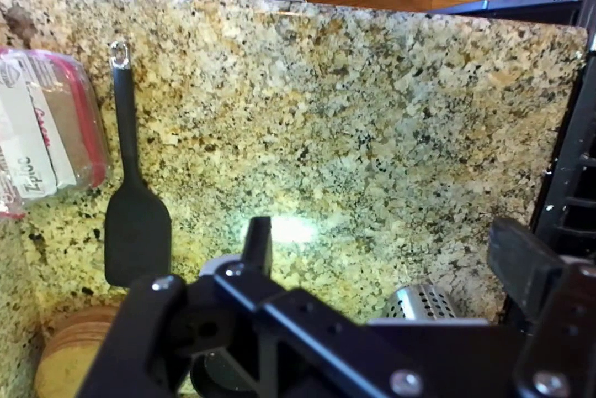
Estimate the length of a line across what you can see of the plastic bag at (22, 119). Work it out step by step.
True size ~ 17.3 cm
Endpoints: (7, 48), (39, 200)
Size in pixels = sqrt((39 - 7)**2 + (200 - 48)**2) = 155 px
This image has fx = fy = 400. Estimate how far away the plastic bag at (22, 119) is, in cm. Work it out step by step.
Depth = focal length * true size / size in pixels = 400 * 17.3 / 155 = 44.6 cm
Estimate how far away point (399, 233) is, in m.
0.596
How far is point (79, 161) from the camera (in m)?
0.501
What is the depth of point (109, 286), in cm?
62.4
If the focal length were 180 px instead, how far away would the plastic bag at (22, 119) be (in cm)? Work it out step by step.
Depth = focal length * true size / size in pixels = 180 * 17.3 / 155 = 20.1 cm
